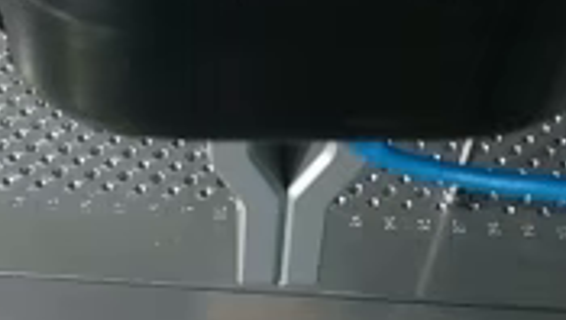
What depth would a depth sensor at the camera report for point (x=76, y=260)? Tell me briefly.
Close to 54.4cm.
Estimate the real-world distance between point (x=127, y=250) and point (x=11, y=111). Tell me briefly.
Estimated: 13.8cm.
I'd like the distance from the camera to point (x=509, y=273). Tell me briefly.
Estimated at 56.3cm.
